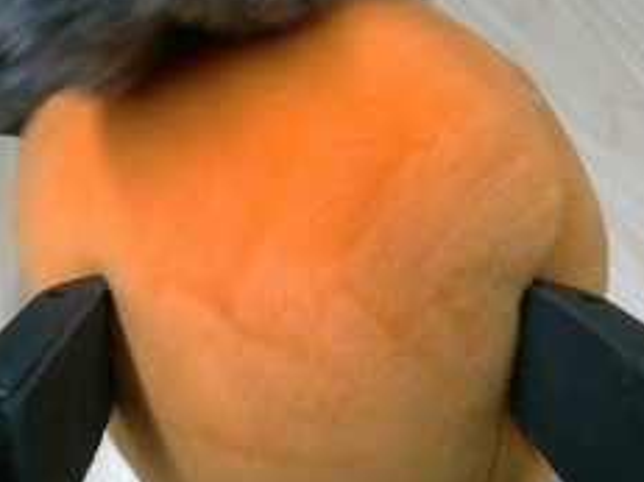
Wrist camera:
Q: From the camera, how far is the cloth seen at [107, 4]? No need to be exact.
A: Looks like 9 centimetres.
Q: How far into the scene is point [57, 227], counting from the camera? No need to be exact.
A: It's about 9 centimetres away.
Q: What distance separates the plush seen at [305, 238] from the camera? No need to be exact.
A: Maybe 9 centimetres.
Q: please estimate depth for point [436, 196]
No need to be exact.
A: 8 centimetres from the camera.
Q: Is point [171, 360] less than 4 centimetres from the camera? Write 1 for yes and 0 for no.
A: 0
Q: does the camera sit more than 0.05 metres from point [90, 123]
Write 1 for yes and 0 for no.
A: 1
